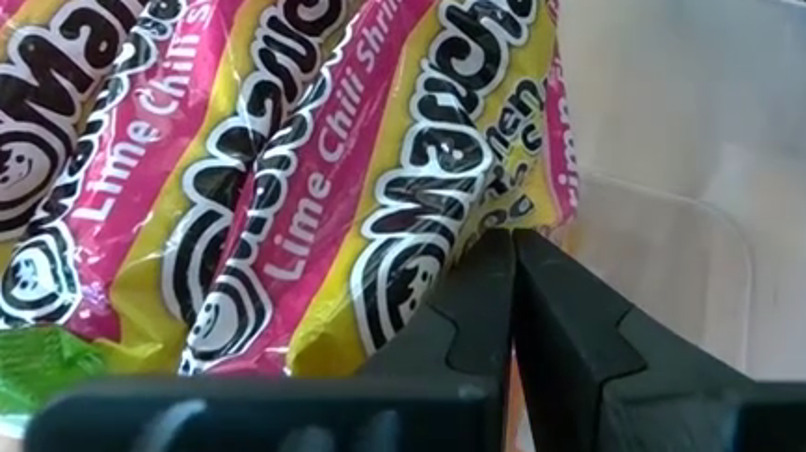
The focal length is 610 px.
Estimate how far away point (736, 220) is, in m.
0.205
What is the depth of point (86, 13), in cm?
10.5
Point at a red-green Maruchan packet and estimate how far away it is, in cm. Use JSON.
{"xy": [410, 136], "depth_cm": 9.6}
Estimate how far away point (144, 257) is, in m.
0.087
